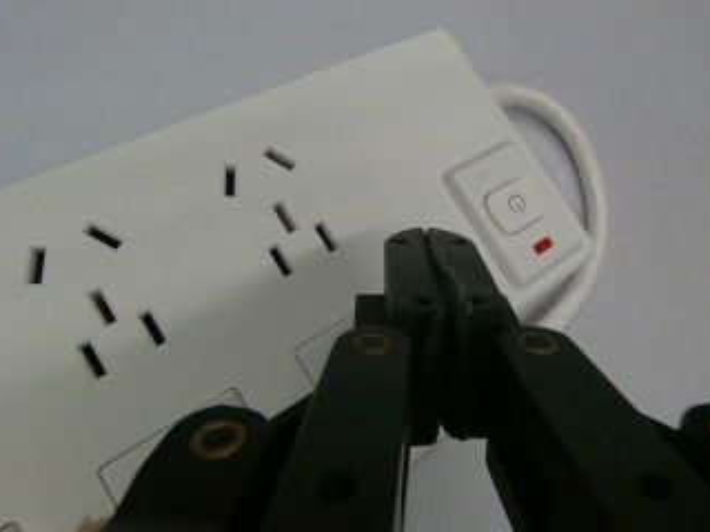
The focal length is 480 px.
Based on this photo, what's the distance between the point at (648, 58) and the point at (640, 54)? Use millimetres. 5 mm
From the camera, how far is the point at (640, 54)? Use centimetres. 19.5 cm
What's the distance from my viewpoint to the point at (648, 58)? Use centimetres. 19.6 cm
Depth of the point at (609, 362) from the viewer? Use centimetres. 15.4 cm
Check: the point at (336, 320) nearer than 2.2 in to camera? no
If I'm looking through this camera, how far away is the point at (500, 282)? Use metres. 0.126 m
